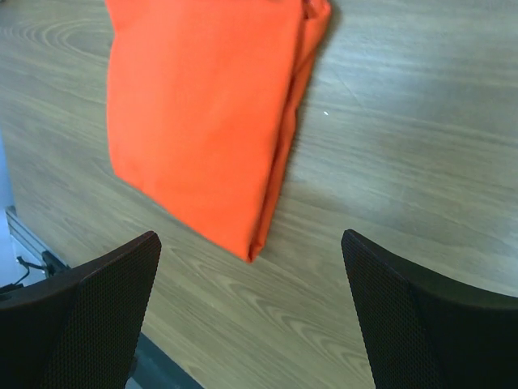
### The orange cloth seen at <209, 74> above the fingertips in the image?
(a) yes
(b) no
(a) yes

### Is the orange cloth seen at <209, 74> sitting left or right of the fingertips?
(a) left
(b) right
(a) left

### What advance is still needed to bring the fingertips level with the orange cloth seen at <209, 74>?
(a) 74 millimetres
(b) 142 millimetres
(b) 142 millimetres

